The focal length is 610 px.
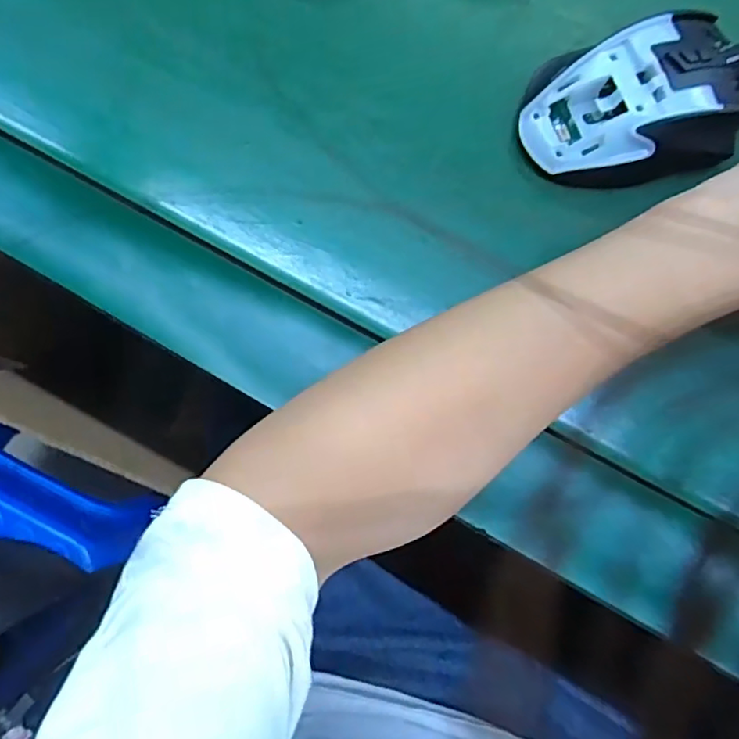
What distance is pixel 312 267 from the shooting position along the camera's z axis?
0.287 m

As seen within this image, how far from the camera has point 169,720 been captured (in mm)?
177

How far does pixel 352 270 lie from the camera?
28.8 cm

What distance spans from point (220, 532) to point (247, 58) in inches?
9.60

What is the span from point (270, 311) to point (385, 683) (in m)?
0.290

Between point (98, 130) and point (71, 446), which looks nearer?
point (98, 130)

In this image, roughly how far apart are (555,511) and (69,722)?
0.192 m

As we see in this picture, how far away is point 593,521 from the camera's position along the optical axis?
271 mm

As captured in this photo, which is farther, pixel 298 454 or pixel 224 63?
pixel 224 63

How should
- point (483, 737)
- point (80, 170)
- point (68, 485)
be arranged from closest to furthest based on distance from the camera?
point (80, 170)
point (483, 737)
point (68, 485)

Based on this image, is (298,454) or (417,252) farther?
(417,252)

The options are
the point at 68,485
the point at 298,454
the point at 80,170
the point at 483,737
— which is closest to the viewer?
the point at 298,454

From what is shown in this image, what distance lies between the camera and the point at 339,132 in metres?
0.301

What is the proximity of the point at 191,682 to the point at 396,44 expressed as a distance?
0.297 m

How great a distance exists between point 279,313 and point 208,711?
0.502 ft

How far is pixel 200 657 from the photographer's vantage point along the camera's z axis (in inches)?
7.37

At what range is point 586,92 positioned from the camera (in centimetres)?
28.9

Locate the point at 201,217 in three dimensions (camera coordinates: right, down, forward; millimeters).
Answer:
(-82, -74, 284)

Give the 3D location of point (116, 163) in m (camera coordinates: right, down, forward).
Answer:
(-0.126, -0.103, 0.284)

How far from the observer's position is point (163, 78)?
30.1 centimetres

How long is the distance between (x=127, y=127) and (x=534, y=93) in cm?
20.6

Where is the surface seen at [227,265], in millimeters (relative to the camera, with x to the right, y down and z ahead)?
(-66, -49, 276)

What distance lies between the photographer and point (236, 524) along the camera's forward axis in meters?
0.210
